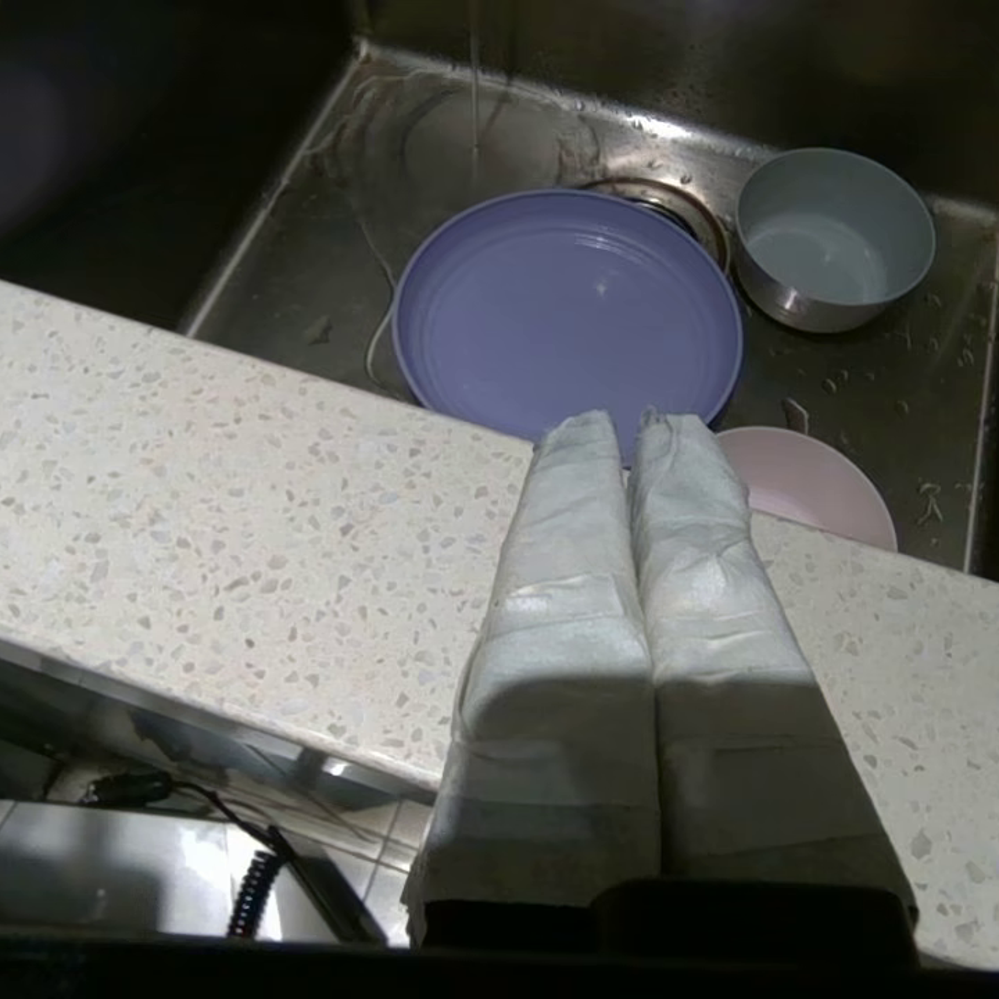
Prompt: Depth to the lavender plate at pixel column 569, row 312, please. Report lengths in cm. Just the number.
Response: 52.7

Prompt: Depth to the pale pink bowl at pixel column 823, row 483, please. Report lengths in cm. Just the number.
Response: 45.6

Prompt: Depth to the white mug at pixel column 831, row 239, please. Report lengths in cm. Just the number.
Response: 56.3

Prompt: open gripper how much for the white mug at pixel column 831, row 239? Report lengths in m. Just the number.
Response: 0.119

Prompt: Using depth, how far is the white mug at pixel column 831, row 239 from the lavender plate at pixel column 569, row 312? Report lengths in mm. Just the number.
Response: 180

